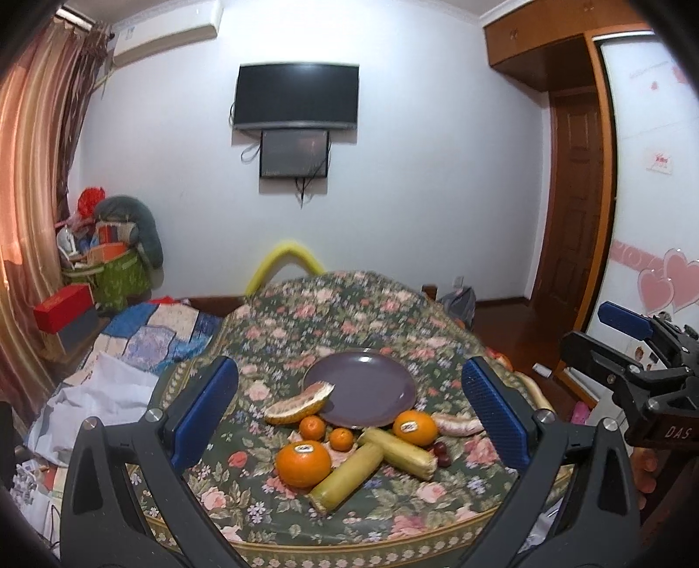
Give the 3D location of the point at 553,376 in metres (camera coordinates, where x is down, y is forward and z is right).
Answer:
(0.568, 1.196, 1.216)

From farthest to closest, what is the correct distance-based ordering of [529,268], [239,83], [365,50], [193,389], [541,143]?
1. [529,268]
2. [541,143]
3. [365,50]
4. [239,83]
5. [193,389]

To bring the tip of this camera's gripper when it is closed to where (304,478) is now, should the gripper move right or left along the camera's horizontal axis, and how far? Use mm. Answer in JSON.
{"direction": "left", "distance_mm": 50}

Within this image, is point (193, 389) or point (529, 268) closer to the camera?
point (193, 389)

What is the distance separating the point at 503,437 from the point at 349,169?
5.409 ft

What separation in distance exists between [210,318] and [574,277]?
7.958 feet

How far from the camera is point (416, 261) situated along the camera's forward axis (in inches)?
73.00

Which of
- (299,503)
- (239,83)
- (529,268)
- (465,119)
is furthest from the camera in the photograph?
(529,268)

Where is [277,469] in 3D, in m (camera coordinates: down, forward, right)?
(0.219, 0.248, -0.085)

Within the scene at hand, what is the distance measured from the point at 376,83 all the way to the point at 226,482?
1.913 meters

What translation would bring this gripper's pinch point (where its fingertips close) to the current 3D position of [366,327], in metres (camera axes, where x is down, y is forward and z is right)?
(0.089, 0.583, 0.043)

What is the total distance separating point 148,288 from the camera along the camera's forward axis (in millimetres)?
1474

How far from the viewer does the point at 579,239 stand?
1.503m

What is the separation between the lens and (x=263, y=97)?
1221mm

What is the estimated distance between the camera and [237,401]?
37.4 centimetres

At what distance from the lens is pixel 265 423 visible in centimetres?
34.9

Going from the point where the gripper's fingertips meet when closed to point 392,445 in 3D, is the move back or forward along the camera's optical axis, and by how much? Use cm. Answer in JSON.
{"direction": "forward", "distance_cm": 16.3}

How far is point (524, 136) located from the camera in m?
1.655

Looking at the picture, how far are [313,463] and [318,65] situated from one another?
1.776 meters

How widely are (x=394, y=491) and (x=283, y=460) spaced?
0.136 metres

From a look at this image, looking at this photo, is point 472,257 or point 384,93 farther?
point 472,257

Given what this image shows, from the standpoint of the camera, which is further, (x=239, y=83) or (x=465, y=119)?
(x=465, y=119)

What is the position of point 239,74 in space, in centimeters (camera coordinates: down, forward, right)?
(-121.4, 113.0, -65.0)

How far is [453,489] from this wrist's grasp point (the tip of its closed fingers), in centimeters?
27.2

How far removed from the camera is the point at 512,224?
1.915m

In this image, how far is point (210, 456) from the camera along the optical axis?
0.268 metres

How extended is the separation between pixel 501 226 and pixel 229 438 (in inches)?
87.52
